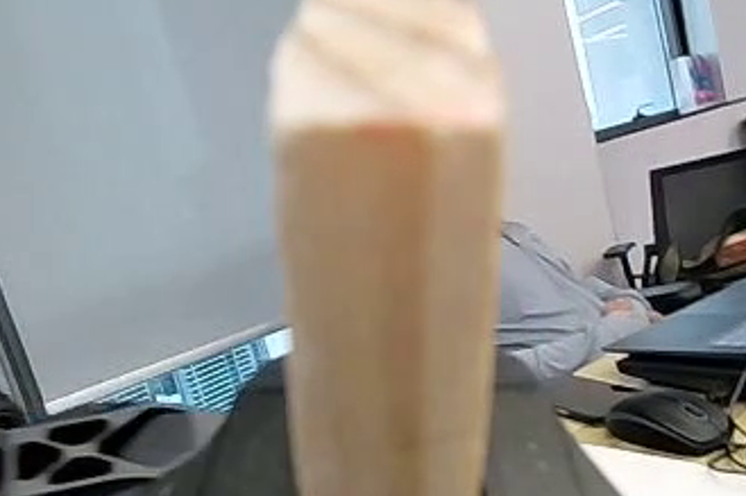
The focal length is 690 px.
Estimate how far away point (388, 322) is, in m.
0.052
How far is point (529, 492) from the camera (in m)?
0.067
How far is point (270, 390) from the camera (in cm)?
7.8
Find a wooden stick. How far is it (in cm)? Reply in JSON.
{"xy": [404, 168], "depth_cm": 4.8}
